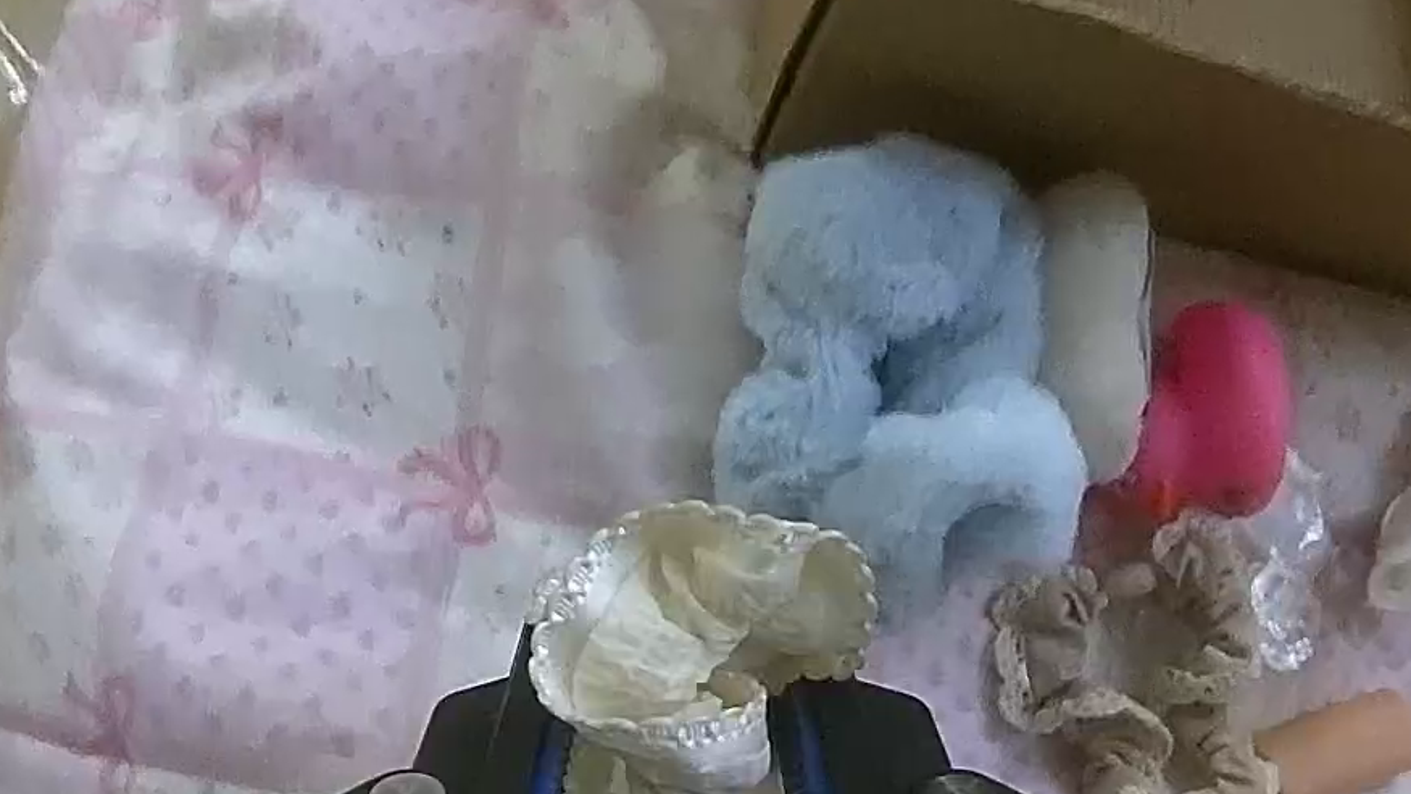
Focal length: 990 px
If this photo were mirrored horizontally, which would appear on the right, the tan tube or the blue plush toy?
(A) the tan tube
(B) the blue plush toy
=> B
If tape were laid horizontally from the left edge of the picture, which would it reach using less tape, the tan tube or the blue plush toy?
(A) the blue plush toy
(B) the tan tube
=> A
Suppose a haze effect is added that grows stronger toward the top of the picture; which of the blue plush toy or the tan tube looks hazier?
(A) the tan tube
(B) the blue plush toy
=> B
